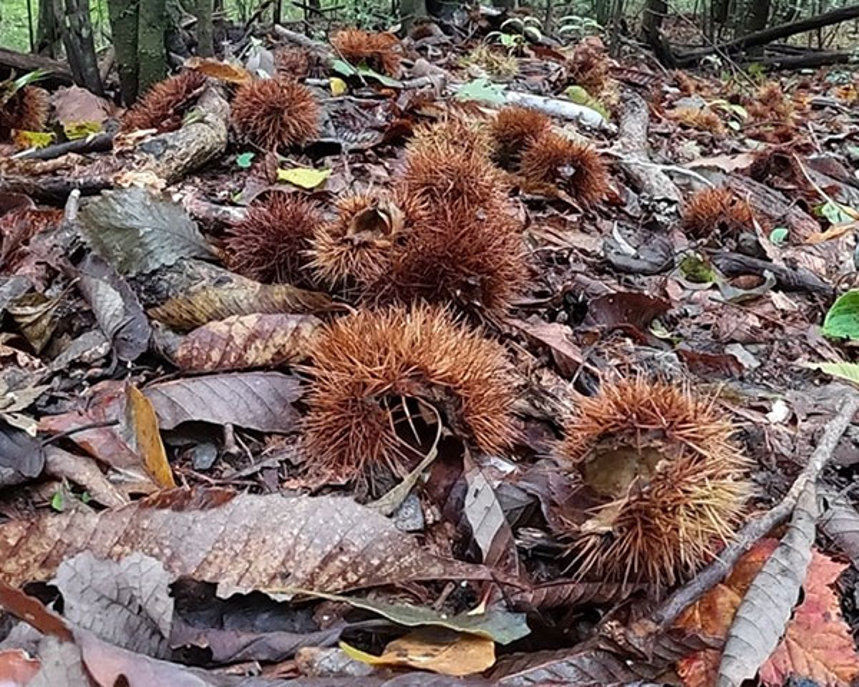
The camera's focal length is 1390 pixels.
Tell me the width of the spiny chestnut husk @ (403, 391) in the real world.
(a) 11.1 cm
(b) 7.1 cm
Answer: (b)
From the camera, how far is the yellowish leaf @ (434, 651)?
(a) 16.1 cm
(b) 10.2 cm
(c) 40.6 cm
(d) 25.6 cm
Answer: (c)
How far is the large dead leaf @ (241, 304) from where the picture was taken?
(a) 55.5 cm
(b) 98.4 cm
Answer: (a)
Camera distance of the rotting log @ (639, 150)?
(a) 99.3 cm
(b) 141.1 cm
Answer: (a)
